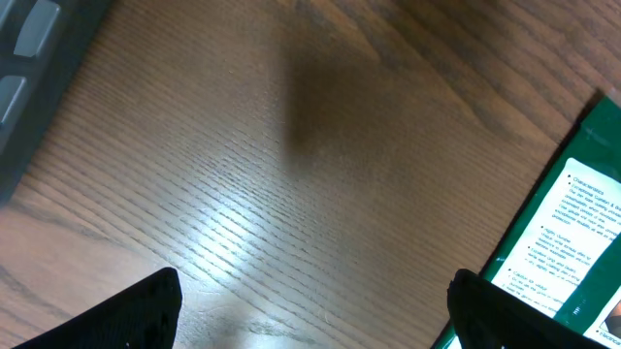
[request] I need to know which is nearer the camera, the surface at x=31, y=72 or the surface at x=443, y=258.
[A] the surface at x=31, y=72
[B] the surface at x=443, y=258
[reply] [A] the surface at x=31, y=72
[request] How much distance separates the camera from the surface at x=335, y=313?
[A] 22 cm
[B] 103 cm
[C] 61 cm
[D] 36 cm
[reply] [A] 22 cm
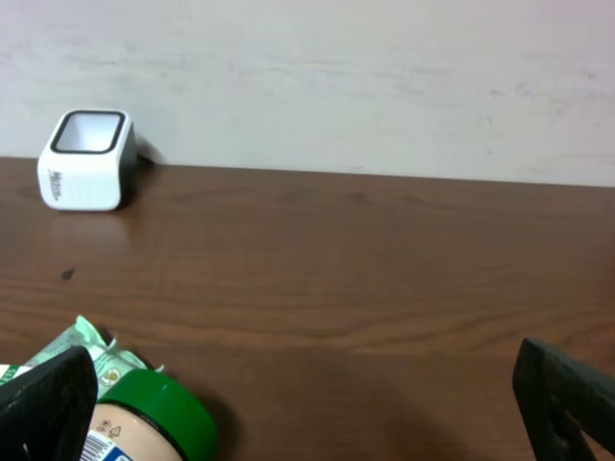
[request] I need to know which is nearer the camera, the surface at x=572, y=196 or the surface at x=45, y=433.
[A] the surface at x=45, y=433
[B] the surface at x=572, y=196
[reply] [A] the surface at x=45, y=433
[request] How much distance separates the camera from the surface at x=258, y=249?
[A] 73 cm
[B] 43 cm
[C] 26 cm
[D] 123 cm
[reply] [B] 43 cm
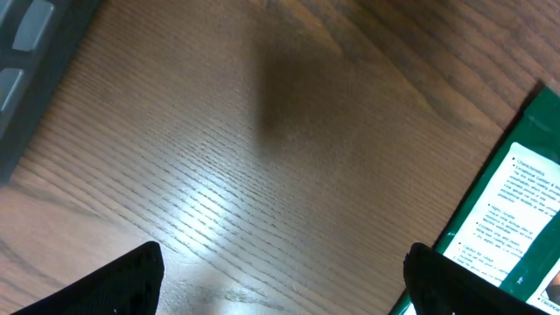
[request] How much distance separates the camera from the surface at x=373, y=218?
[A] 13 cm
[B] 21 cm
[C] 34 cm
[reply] [B] 21 cm
